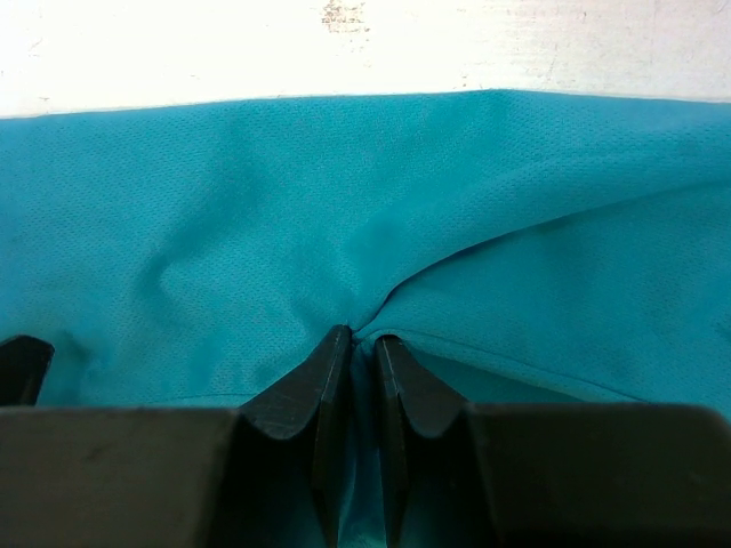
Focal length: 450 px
sensor-to-point column 24, row 175 distance: 169 mm
spatial distance point column 24, row 175 to point column 292, row 241: 110 mm
viewer distance to point column 627, row 394: 127 mm
point column 292, row 241 depth estimate: 154 mm
further back: point column 564, row 152 or point column 121, row 341: point column 121, row 341
depth of point column 724, row 190: 123 mm
point column 298, row 314 distance from viewpoint: 151 mm
point column 627, row 394–point column 564, row 152 distance: 71 mm
